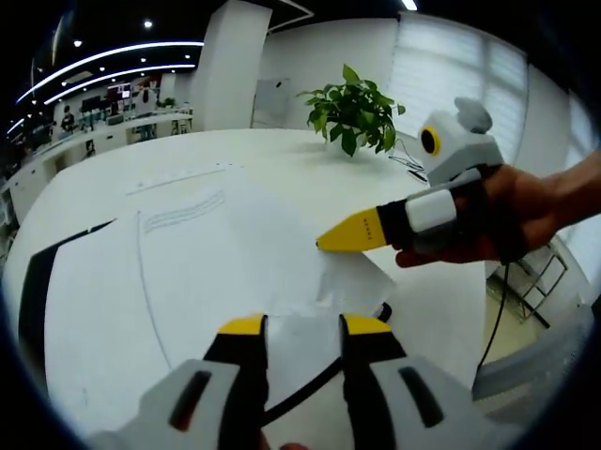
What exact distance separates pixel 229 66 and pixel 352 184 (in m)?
2.656

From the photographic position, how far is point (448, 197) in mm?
99

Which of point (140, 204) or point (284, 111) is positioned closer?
point (140, 204)

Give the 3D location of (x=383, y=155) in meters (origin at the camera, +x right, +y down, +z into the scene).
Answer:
(0.472, -0.410, 1.037)

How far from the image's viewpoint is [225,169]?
0.426 meters

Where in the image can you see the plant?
(356,116)

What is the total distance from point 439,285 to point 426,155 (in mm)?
182

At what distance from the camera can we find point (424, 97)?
5.029ft

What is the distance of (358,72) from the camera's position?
1903mm

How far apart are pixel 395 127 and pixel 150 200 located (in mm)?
2391

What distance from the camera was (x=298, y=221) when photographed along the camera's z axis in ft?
0.962

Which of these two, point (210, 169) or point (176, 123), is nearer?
point (210, 169)

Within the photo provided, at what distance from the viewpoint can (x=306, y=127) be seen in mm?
2676

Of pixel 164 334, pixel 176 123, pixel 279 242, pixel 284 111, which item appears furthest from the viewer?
pixel 176 123

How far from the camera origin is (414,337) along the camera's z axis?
15.3 cm

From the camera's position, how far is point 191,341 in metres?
0.114

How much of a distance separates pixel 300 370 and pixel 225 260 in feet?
0.425

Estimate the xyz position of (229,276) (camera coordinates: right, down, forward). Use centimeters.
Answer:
(-7.0, 4.9, 17.7)
